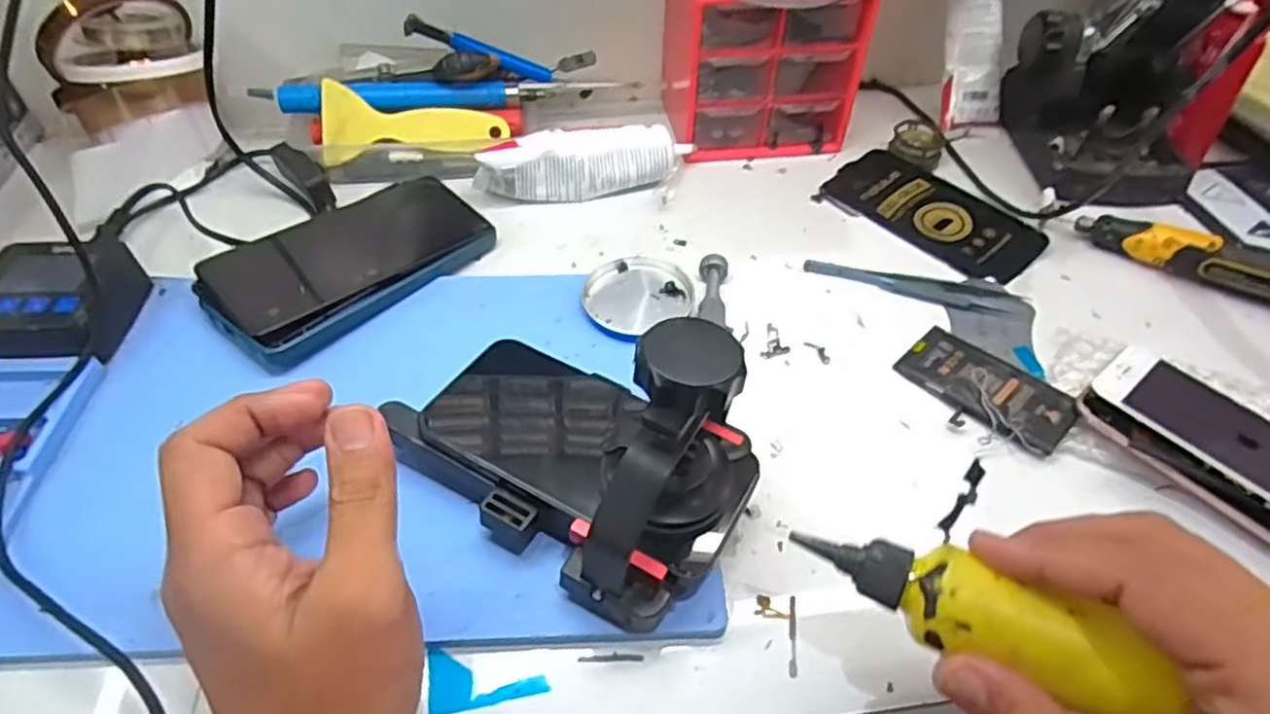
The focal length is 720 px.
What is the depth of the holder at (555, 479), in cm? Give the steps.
Edges: (397, 457), (756, 457)
Physical size ≈ 15.1 cm
Apparent size = 756 − 397 = 359 px
Depth = focal length × physical size ÷ apparent size = 720 × 15.1 ÷ 359 = 30.3 cm
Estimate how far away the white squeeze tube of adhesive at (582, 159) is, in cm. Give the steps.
Edges: (478, 165), (691, 151)
Physical size ≈ 14.7 cm
Apparent size = √((691 − 478)² + (165 − 151)²) = 213 px
Depth = focal length × physical size ÷ apparent size = 720 × 14.7 ÷ 213 = 49.7 cm
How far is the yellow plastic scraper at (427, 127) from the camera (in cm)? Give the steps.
Edges: (321, 125), (509, 125)
Physical size ≈ 13.0 cm
Apparent size = 509 − 321 = 188 px
Depth = focal length × physical size ÷ apparent size = 720 × 13.0 ÷ 188 = 49.8 cm
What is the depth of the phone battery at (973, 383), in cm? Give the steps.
Edges: (912, 346), (1067, 433)
Physical size ≈ 9.5 cm
Apparent size = √((1067 − 912)² + (433 − 346)²) = 178 px
Depth = focal length × physical size ÷ apparent size = 720 × 9.5 ÷ 178 = 38.4 cm
